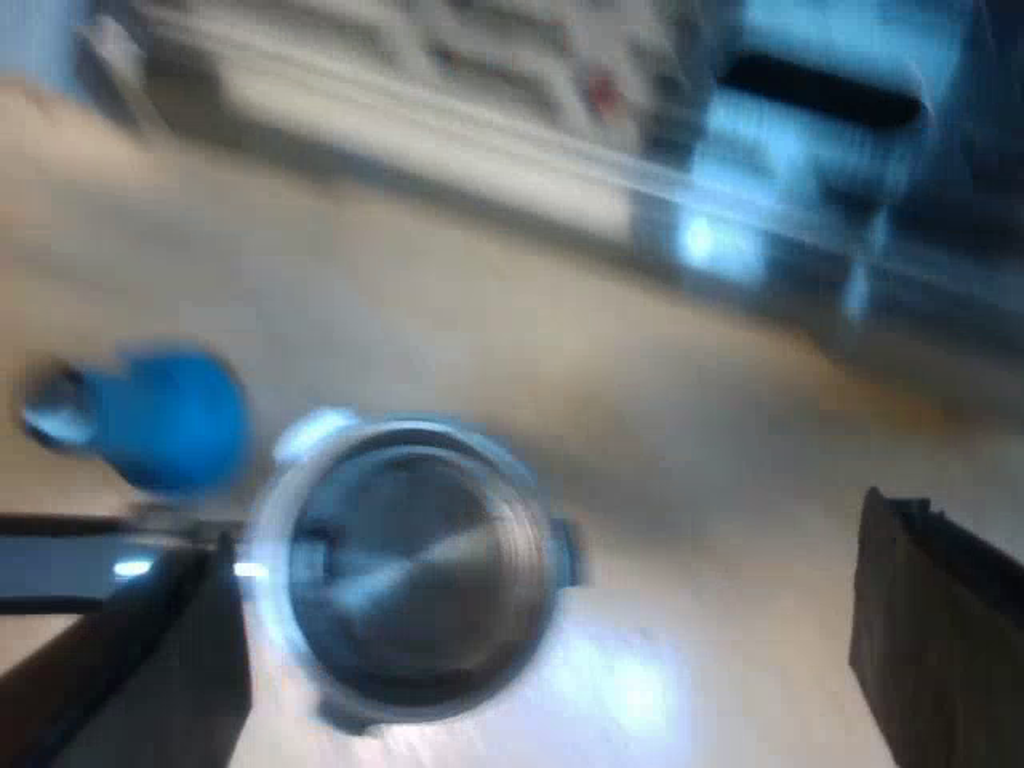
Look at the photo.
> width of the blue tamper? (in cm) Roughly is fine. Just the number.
5
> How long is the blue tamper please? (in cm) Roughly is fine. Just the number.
7
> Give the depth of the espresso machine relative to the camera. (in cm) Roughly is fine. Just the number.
26
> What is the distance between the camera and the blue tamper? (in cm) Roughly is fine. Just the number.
31
